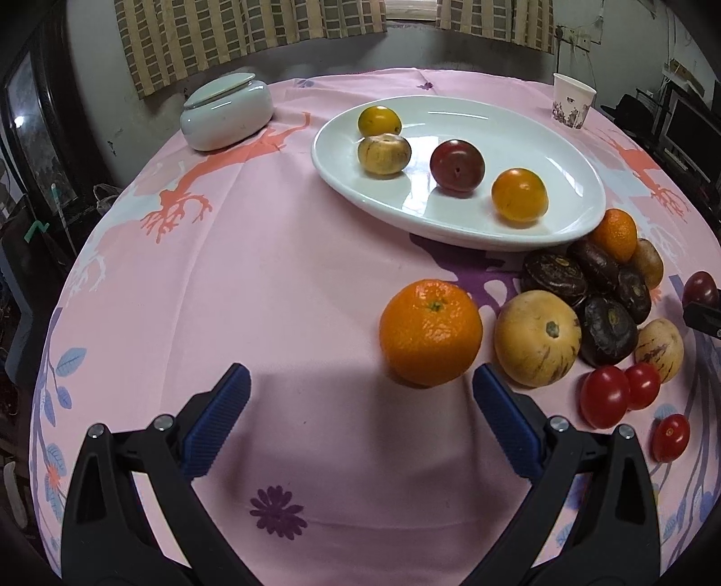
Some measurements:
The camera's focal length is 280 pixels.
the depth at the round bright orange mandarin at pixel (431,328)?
10.4cm
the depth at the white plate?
19.2cm
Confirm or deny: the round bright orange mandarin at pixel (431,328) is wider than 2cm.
yes
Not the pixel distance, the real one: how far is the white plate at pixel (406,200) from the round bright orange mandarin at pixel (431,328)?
11.8cm
